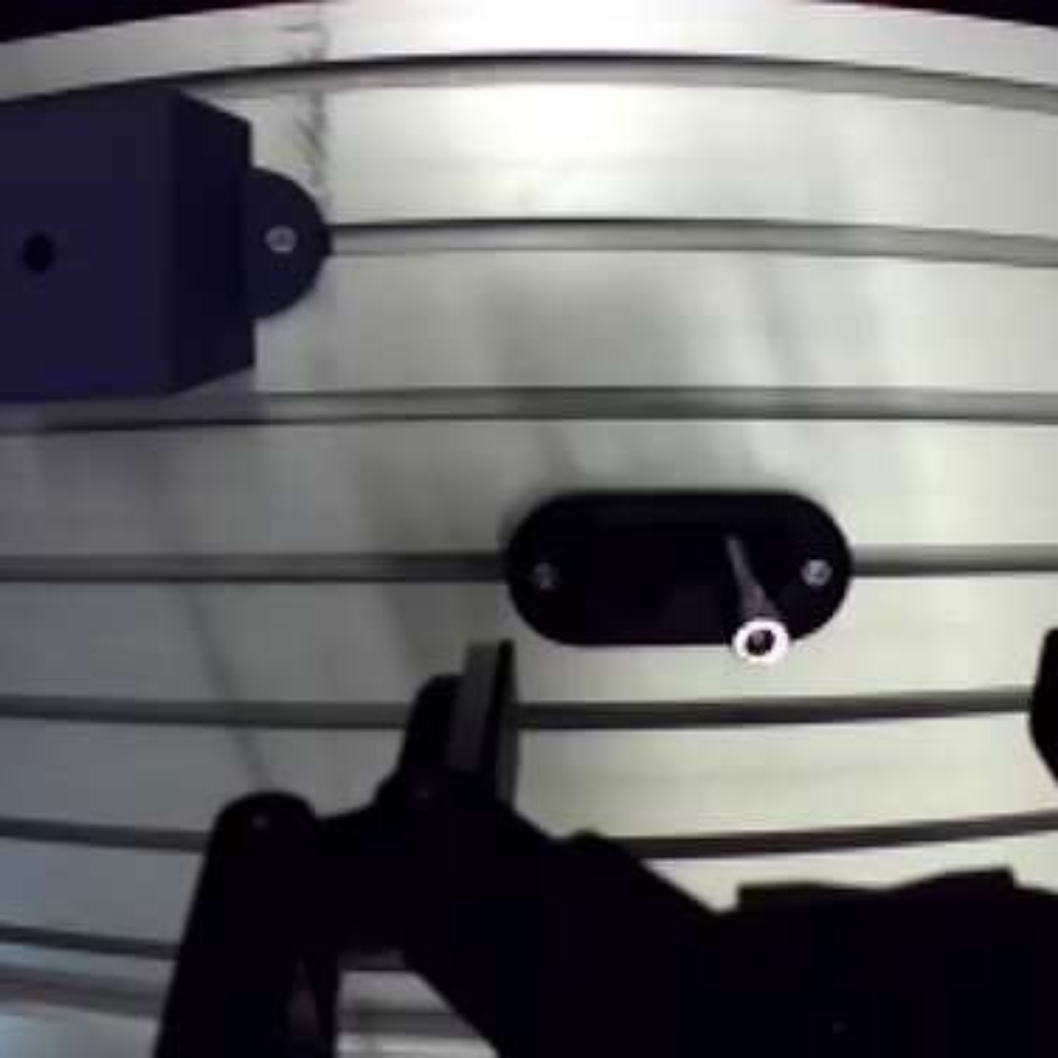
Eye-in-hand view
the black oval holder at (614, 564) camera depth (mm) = 312
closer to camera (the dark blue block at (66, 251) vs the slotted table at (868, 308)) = dark blue block
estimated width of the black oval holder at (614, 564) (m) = 0.046
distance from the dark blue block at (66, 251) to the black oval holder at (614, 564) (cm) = 17.3
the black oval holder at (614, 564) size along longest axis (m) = 0.104
